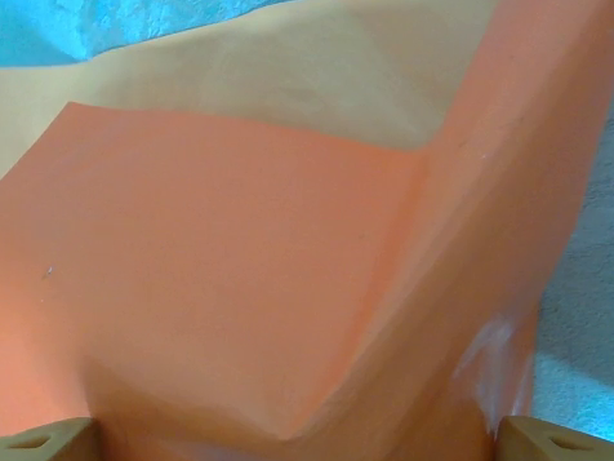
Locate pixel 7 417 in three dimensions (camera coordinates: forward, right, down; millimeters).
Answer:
(119, -73, 45)

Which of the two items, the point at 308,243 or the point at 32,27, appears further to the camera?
the point at 32,27

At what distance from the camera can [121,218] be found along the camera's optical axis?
10.3 centimetres

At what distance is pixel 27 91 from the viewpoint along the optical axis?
225 mm

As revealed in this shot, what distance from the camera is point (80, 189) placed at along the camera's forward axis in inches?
4.55

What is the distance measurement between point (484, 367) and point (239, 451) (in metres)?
0.042

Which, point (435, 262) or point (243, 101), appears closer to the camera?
point (435, 262)

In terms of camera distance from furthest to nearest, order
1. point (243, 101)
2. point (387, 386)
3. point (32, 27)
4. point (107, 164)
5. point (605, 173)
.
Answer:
point (32, 27) → point (243, 101) → point (107, 164) → point (605, 173) → point (387, 386)

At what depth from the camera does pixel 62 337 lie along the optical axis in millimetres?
91

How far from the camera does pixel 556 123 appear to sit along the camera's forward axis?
79 mm

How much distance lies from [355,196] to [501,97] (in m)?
0.027

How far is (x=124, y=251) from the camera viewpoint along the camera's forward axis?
0.097 metres

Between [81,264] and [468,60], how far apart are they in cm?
8.7

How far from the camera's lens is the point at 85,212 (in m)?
0.109

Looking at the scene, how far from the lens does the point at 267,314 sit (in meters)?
0.077

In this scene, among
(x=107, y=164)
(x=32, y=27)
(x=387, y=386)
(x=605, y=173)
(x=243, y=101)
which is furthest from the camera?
(x=32, y=27)

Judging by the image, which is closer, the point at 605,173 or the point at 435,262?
the point at 435,262

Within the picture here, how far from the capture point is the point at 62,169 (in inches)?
4.93

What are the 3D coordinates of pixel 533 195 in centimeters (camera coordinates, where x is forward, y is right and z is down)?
(8.1, 3.6, -0.5)

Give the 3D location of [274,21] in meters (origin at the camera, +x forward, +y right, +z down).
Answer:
(0.133, -0.008, -0.053)

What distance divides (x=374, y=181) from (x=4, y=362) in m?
0.090

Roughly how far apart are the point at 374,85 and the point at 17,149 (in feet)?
0.659

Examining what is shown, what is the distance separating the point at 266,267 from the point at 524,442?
0.051 m
